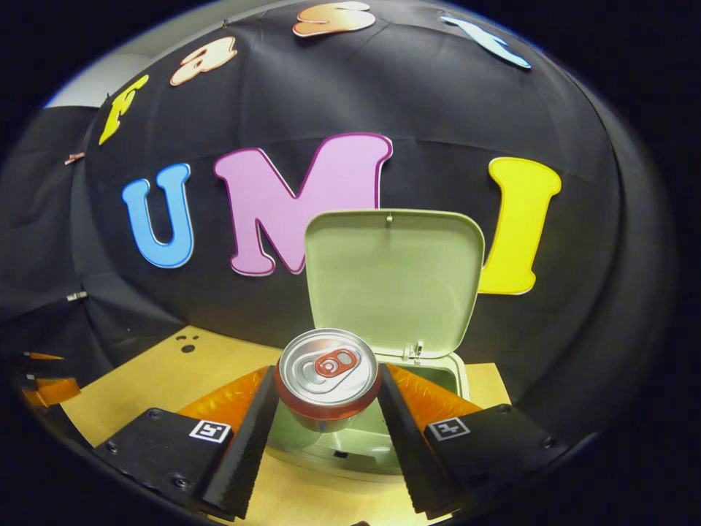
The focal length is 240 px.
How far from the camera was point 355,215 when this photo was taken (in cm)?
23.2

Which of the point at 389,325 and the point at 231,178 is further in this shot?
the point at 231,178

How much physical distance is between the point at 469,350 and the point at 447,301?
15.66 inches

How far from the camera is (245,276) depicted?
0.502m

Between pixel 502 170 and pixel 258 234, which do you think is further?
pixel 258 234

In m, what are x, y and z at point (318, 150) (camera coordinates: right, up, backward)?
(-0.050, 0.217, -0.353)

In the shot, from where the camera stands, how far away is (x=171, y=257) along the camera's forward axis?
491 mm

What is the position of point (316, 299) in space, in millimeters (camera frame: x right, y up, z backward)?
(-42, -52, -290)

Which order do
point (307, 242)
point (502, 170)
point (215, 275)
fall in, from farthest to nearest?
1. point (215, 275)
2. point (502, 170)
3. point (307, 242)

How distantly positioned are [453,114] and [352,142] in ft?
0.617

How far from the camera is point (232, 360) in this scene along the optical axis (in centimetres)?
59.5

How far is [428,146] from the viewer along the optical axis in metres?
0.319

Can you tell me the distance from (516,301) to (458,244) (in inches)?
13.36

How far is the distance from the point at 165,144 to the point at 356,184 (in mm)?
501

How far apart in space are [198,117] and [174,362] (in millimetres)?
808

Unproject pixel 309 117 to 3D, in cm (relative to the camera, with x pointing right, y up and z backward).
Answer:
(-6.3, 29.0, -33.2)

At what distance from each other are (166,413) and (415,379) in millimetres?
125

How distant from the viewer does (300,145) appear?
1.161 ft

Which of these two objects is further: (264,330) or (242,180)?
(264,330)

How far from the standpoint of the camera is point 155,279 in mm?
576

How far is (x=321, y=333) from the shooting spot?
0.405 ft

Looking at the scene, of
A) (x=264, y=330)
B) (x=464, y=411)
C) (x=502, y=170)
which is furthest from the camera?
(x=264, y=330)

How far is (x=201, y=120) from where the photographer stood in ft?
1.137
